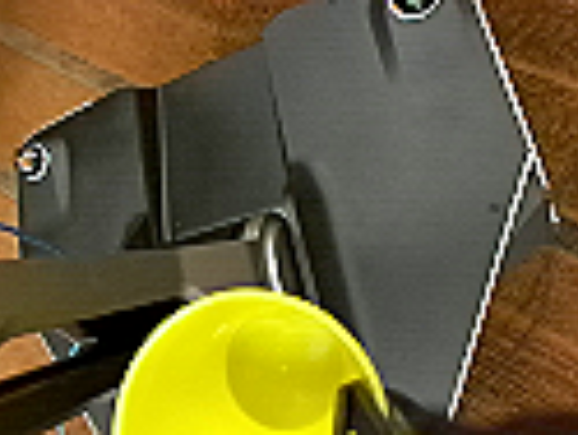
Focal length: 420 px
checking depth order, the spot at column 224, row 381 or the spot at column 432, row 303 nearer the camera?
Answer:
the spot at column 224, row 381
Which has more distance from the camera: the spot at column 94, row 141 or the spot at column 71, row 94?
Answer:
the spot at column 71, row 94
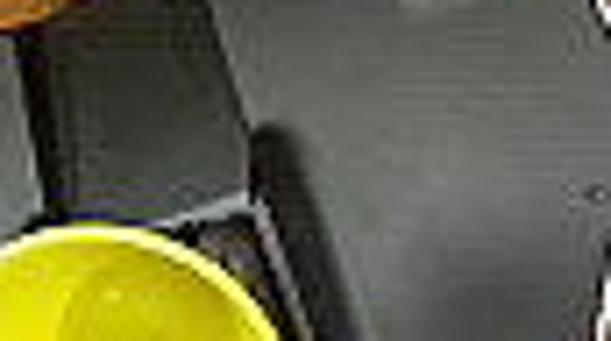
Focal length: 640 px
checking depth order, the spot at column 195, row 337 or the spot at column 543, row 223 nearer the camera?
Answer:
the spot at column 195, row 337
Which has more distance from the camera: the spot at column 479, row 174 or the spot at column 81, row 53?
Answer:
the spot at column 81, row 53
